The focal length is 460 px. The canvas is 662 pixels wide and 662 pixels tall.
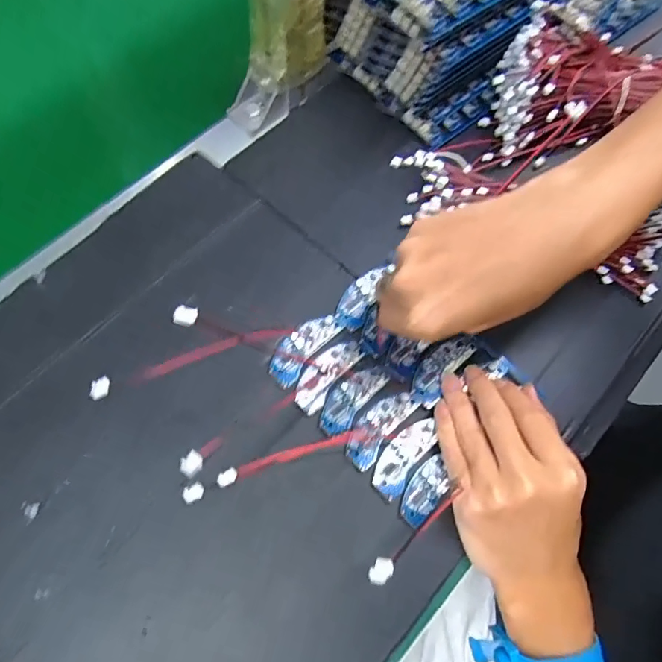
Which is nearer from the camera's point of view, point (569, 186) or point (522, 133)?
point (569, 186)

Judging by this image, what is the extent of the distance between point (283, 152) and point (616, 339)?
0.31 meters

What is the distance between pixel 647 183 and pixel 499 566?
0.749ft

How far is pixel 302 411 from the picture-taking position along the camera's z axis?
32.0cm

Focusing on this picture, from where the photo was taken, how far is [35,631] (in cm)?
25.7

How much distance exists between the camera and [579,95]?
0.42m

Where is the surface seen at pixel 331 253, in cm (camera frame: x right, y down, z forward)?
(0.0, -6.0, 37.8)

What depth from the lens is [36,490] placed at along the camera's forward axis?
0.29m

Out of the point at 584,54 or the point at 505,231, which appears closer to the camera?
the point at 505,231

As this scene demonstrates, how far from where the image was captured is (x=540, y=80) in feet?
1.32

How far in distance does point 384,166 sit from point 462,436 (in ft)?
0.79

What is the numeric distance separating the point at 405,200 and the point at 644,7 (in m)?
0.36

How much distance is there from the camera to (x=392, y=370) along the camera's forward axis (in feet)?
1.09

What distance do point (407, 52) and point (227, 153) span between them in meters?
0.17

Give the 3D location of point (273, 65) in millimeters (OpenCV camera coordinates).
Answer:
(-47, -216, 404)

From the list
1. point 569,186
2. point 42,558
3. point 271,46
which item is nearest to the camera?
point 569,186

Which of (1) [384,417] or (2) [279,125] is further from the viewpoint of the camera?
(2) [279,125]

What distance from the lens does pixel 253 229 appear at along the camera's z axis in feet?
1.23

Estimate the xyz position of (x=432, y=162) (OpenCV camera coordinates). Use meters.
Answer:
(0.083, -0.137, 0.399)

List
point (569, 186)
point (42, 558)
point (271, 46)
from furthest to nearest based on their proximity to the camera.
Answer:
point (271, 46), point (42, 558), point (569, 186)

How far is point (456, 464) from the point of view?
0.29 metres

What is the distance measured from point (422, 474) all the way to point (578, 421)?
4.88 inches

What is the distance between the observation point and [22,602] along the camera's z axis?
0.26 m
